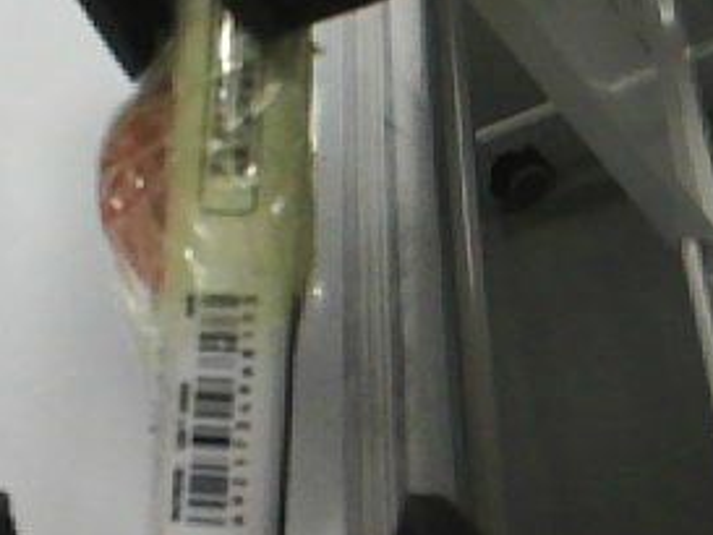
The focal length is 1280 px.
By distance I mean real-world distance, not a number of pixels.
Going straight from point 440,134 to point 173,426 covers 21.6 centimetres.
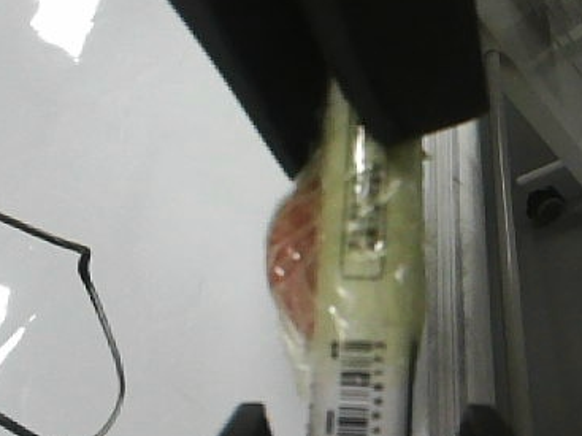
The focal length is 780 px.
Going straight from point 2,87 to point 205,306 covers 13.0 centimetres.
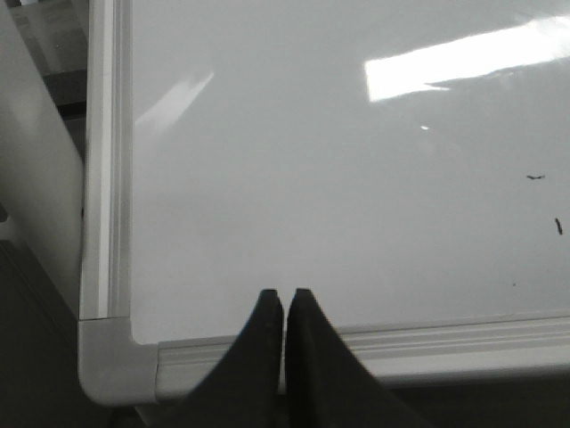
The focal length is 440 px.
Going straight from point 417,366 to point 345,328 covers 2.6 centimetres.
